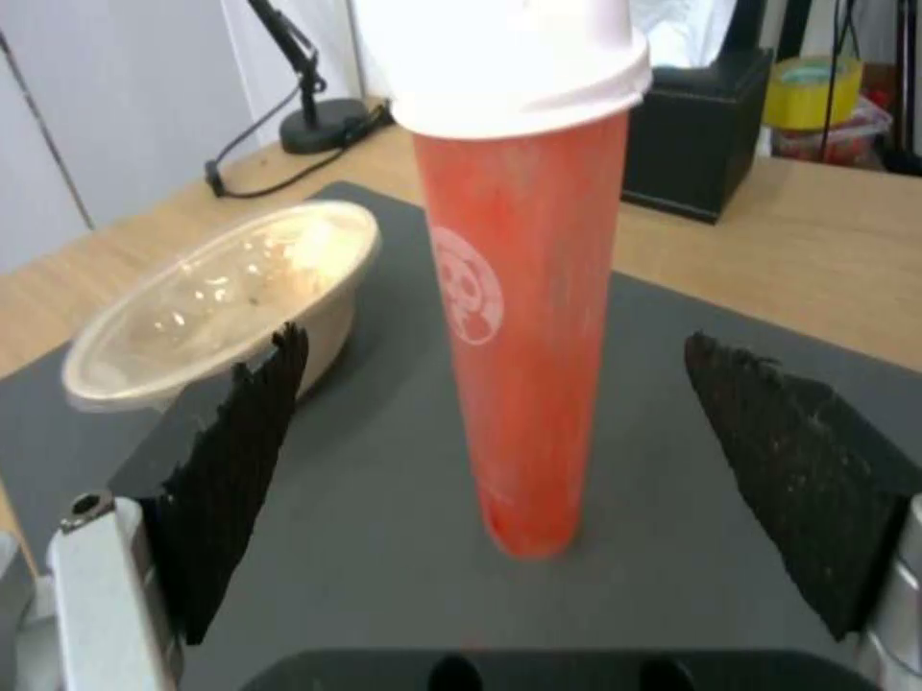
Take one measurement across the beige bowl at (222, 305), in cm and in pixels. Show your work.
Real size ≈ 17.1 cm
Edges: (88, 319), (356, 293)
Apparent size = √((356 − 88)² + (319 − 293)²) = 269 px
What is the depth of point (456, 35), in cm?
13.3
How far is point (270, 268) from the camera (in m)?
0.37
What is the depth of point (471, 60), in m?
0.13
